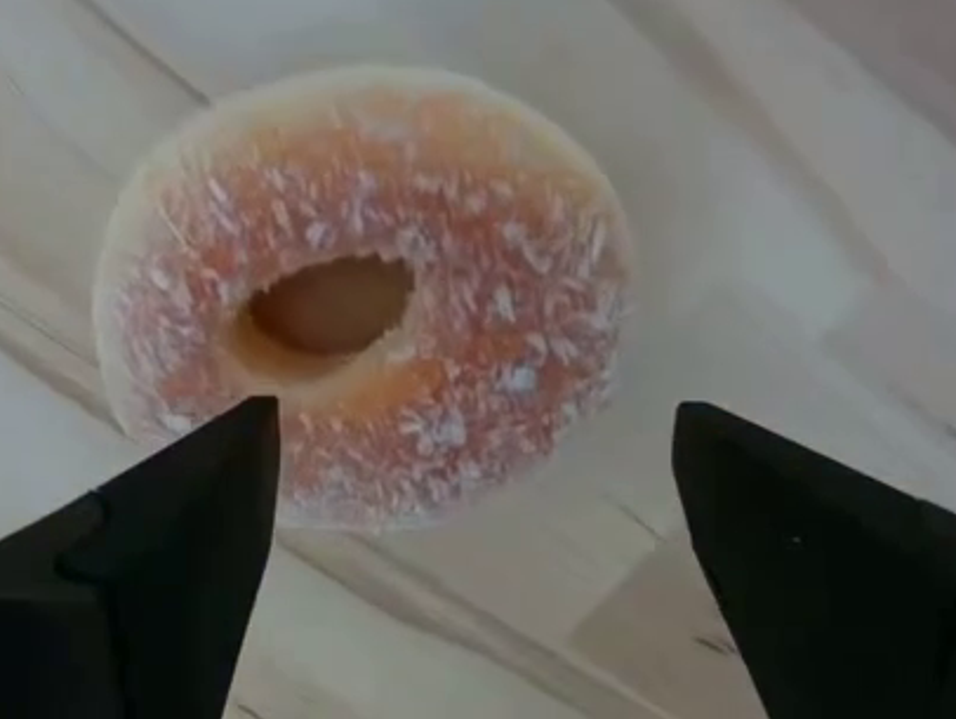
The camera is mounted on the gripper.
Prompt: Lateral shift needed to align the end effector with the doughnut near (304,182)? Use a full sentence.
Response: I need to move sideways to line up with the doughnut near (304,182), and the move is 1.0 inches to the left.

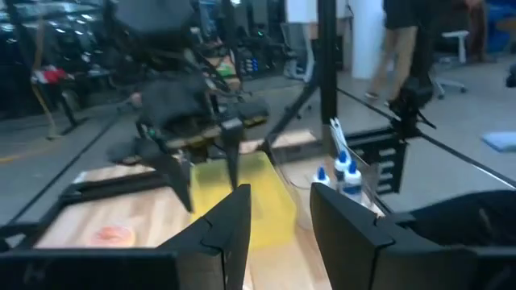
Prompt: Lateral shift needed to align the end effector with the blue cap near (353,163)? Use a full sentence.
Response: I need to move sideways to line up with the blue cap near (353,163), and the move is 6.2 inches to the right.

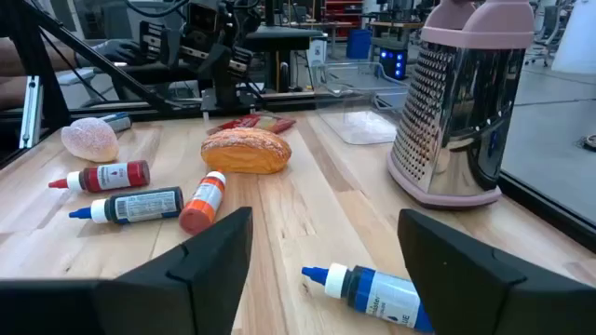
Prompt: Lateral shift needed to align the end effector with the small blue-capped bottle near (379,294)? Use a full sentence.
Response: I need to move sideways to line up with the small blue-capped bottle near (379,294), and the move is 2.1 inches to the right.

